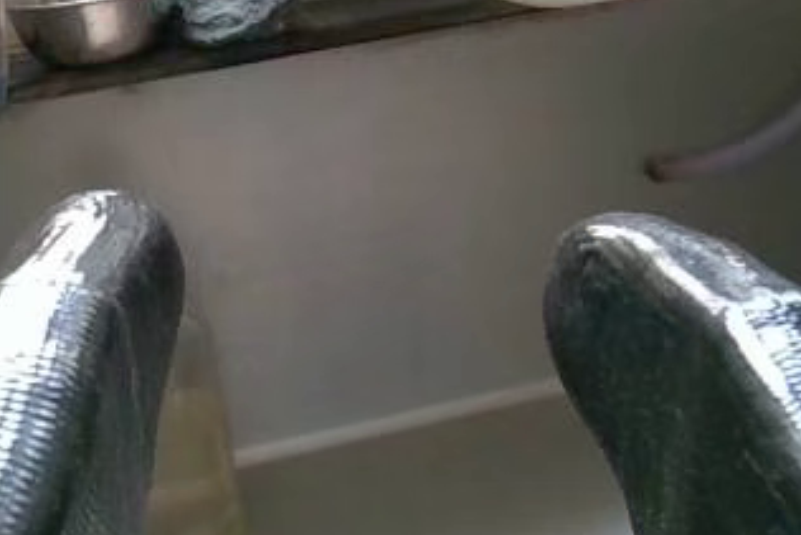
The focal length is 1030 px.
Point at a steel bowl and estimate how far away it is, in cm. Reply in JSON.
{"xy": [87, 19], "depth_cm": 48.2}
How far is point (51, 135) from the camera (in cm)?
49.9
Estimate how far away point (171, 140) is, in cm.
51.3
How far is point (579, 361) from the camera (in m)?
0.10
